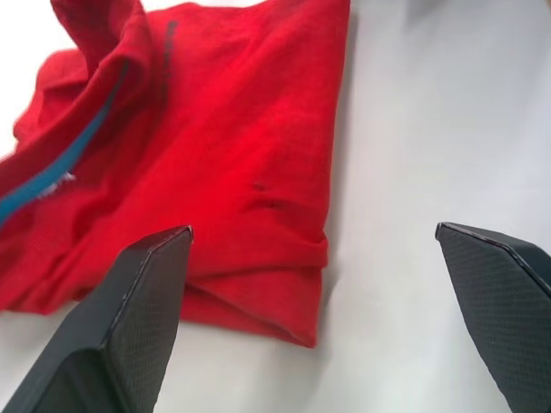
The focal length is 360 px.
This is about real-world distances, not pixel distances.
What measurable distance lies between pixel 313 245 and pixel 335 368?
1.77 inches

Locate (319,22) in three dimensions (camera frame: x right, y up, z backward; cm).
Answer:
(2.4, 10.0, -19.2)

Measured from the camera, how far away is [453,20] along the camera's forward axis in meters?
0.18

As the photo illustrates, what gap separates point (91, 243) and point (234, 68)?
0.11 meters

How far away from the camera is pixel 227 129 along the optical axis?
0.560ft

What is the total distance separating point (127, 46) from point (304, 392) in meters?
0.17

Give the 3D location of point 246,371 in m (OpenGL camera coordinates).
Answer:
(-0.011, -0.064, -0.139)

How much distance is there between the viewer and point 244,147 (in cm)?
16.0

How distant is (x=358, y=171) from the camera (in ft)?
0.53

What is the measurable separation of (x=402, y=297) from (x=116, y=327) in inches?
4.06

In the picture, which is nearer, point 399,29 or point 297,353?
point 297,353

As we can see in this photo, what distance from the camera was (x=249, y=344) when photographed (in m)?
0.14

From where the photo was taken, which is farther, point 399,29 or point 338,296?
point 399,29

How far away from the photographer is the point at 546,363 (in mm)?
61

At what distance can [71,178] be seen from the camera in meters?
0.18

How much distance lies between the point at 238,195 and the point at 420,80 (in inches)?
4.27

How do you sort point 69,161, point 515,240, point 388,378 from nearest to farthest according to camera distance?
point 515,240 → point 388,378 → point 69,161

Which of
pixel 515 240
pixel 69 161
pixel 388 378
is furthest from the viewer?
pixel 69 161

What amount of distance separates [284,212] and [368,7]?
0.15 m

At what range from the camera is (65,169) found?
176 millimetres

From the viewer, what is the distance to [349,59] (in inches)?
7.66

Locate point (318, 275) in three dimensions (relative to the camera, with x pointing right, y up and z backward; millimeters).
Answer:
(16, -26, -136)
